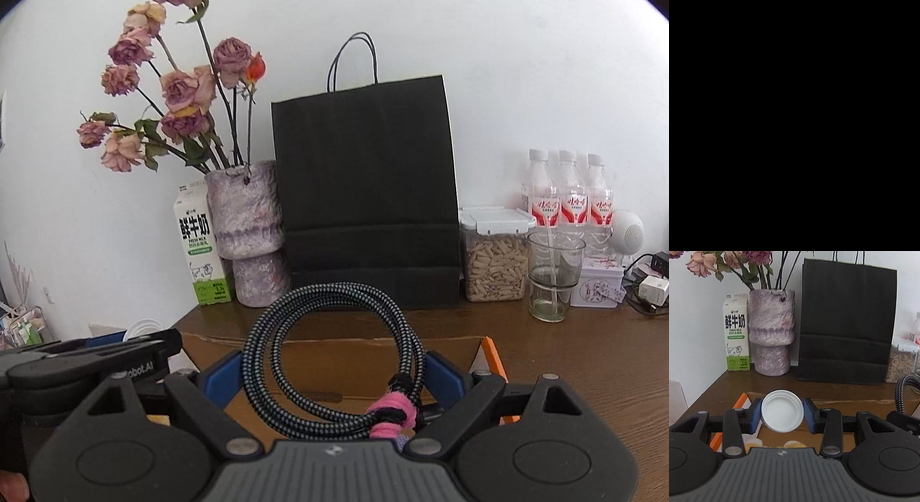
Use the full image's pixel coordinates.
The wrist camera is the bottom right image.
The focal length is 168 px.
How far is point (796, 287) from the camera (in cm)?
47.2
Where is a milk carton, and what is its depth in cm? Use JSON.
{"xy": [736, 332], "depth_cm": 47.3}
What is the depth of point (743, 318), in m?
0.462
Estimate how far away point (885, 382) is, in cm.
44.3
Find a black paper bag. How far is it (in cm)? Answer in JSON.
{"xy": [847, 323], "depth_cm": 39.9}
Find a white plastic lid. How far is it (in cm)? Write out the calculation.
Position in the image: (782, 410)
Edge pixels: (782, 389), (782, 433)
Apparent size = 433 - 389 = 44 px
Real size ≈ 3.7 cm
Depth = focal length * real size / apparent size = 168 * 3.7 / 44 = 14.1 cm
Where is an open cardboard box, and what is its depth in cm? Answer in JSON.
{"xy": [840, 404], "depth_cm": 25.4}
